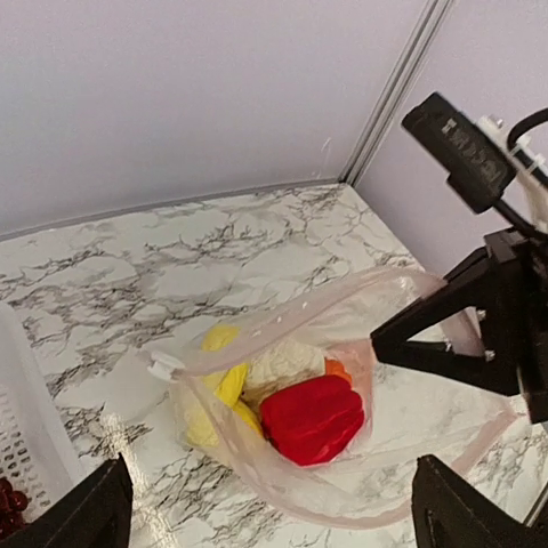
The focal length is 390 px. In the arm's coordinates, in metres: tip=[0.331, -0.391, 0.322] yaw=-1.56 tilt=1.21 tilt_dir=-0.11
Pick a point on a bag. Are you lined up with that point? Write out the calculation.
Bag: at (360, 490)
Where the gripper would land if it went straight down: (174, 544)
Error right in the picture ≈ 0.204 m
Error up in the picture ≈ 0.068 m
Picture right, in the arm's axes = (cos(yaw), sin(yaw)) = (cos(-1.56), sin(-1.56)) = (0.011, -1.000)
Picture up, in the arm's axes = (-sin(yaw), cos(yaw)) = (1.000, 0.011)
Move = error right × picture right + error up × picture up = 0.204 × (0.011, -1.000) + 0.068 × (1.000, 0.011) = (0.070, -0.203) m
Target = tip + move = (0.331, -0.391) + (0.070, -0.203) = (0.401, -0.594) m
Distance to move = √(0.070² + (-0.203)²) = 0.215 m
Lined up (within 0.02 m)? 0.215 ≥ 0.02, so no
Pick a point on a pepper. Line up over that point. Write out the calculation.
Pepper: at (312, 419)
Where the gripper would land if it went straight down: (174, 544)
Error right in the picture ≈ 0.100 m
Error up in the picture ≈ 0.107 m
Picture right, in the arm's axes = (cos(yaw), sin(yaw)) = (cos(-1.56), sin(-1.56)) = (0.011, -1.000)
Picture up, in the arm's axes = (-sin(yaw), cos(yaw)) = (1.000, 0.011)
Move = error right × picture right + error up × picture up = 0.100 × (0.011, -1.000) + 0.107 × (1.000, 0.011) = (0.108, -0.099) m
Target = tip + move = (0.331, -0.391) + (0.108, -0.099) = (0.439, -0.490) m
Distance to move = √(0.108² + (-0.099)²) = 0.147 m
Lined up before moving (within 0.02 m)? 0.147 ≥ 0.02, so no
